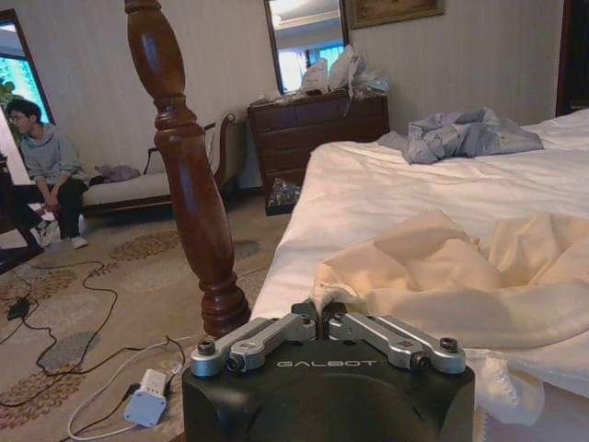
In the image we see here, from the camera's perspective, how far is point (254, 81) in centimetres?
345.8

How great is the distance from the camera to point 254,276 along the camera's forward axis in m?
1.989

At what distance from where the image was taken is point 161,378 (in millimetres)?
1182

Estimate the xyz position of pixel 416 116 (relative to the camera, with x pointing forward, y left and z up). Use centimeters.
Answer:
(343.2, -115.6, 103.8)

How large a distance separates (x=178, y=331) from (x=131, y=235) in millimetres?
1823

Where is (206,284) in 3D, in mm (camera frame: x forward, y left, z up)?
(720, 176, -118)

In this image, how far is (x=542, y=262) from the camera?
353 mm

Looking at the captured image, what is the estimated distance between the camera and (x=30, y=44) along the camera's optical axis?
11.614ft

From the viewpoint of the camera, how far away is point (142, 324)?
167.7cm

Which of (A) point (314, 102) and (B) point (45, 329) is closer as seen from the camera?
(B) point (45, 329)

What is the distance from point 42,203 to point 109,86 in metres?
1.333

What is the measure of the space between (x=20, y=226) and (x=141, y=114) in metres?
1.513

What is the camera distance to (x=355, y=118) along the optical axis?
3.015m

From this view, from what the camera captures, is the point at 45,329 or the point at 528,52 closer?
the point at 45,329

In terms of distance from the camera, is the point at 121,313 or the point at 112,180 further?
the point at 112,180

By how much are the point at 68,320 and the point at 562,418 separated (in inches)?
82.06

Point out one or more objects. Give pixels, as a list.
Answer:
- cloth (441, 267)

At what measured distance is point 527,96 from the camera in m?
3.293
